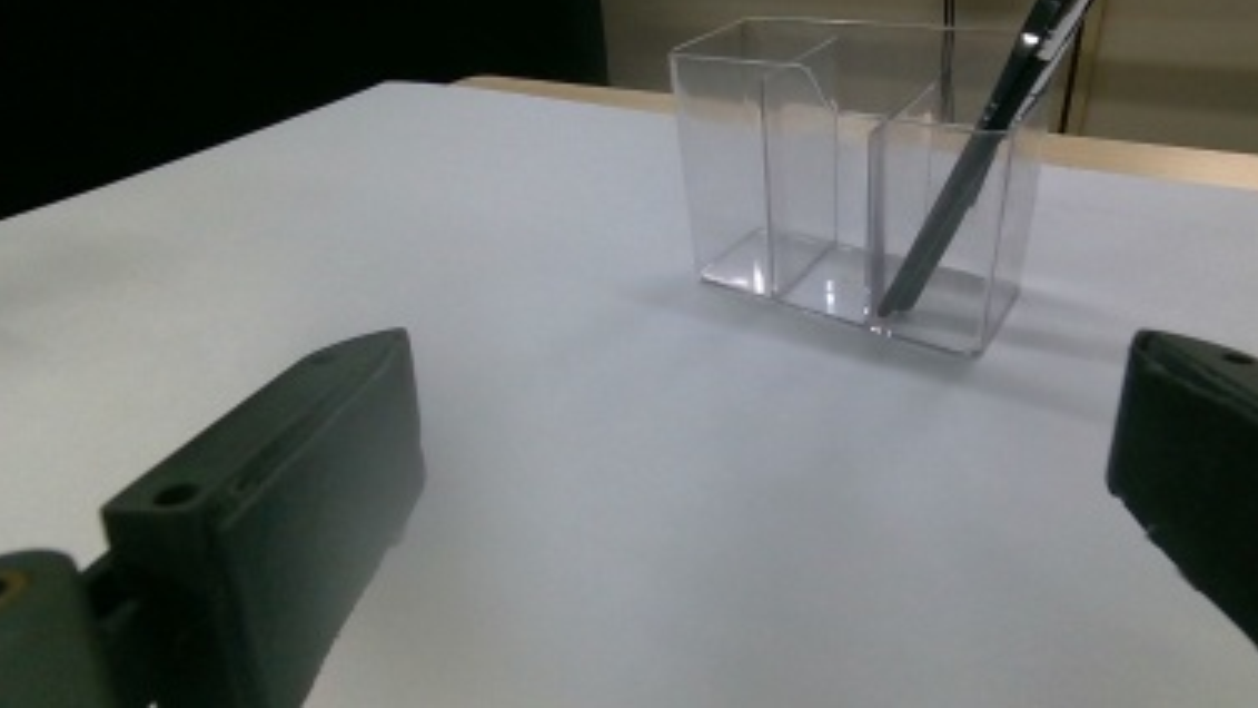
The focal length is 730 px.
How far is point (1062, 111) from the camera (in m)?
1.382
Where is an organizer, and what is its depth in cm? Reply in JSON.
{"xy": [832, 108], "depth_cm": 24.0}
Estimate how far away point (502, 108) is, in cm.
56.5
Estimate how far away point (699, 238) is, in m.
0.308
